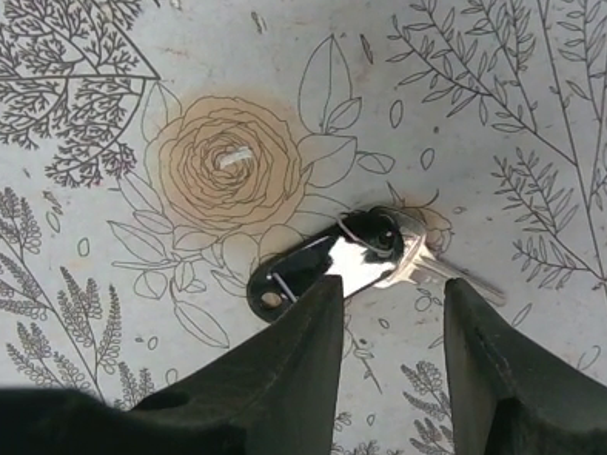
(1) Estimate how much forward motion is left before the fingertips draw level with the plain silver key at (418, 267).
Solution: 0.022 metres from the fingertips.
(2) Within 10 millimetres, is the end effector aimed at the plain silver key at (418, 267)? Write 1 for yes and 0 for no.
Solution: 0
